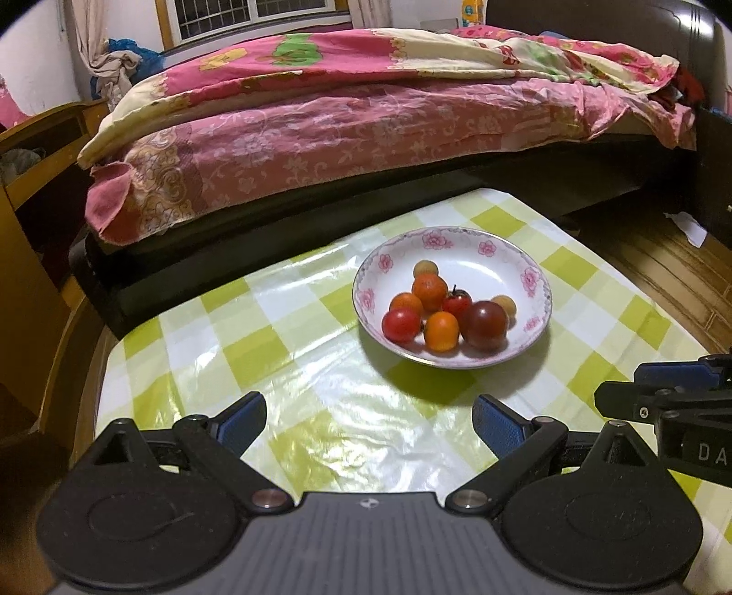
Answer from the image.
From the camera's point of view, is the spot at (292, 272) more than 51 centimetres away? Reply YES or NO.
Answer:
NO.
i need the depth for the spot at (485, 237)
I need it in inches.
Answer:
13.7 inches.
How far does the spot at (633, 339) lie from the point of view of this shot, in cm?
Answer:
26.7 centimetres.
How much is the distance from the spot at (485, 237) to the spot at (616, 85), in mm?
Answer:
848 millimetres.
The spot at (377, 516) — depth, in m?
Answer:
0.056 metres.
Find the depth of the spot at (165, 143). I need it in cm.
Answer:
29.5 centimetres.
